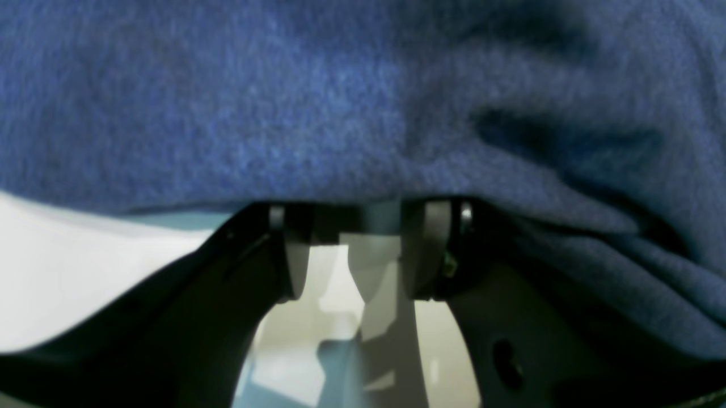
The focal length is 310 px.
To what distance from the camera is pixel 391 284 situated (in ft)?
0.394
